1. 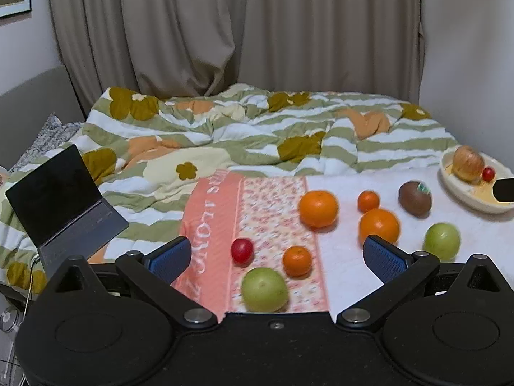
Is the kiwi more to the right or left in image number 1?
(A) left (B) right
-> (B)
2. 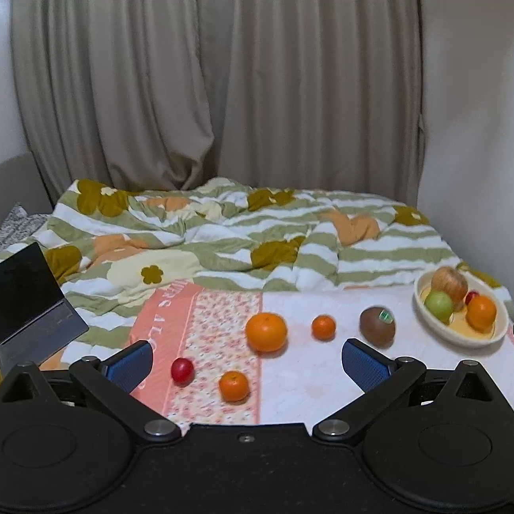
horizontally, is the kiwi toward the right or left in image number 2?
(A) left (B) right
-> (B)
